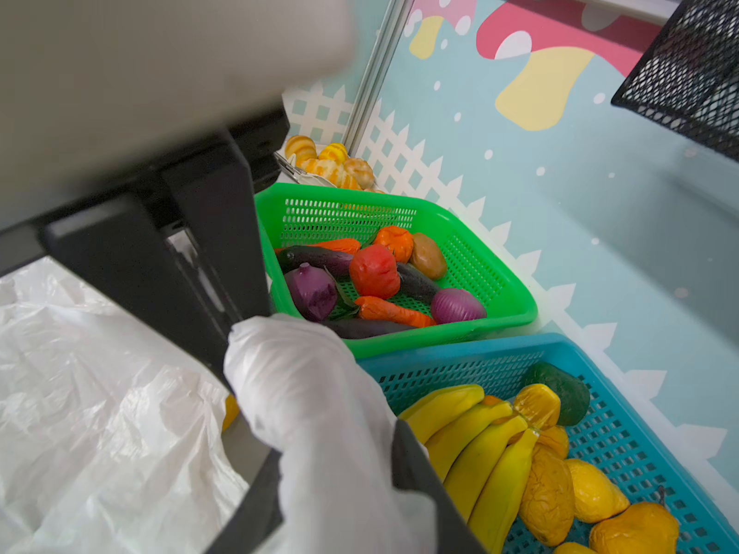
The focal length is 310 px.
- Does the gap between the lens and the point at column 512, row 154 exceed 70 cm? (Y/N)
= N
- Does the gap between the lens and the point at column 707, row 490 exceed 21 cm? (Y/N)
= Y
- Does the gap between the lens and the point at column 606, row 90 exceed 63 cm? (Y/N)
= N
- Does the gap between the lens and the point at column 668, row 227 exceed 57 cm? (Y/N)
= N
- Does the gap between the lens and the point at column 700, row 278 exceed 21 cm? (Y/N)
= Y
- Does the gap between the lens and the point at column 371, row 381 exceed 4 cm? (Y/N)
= Y
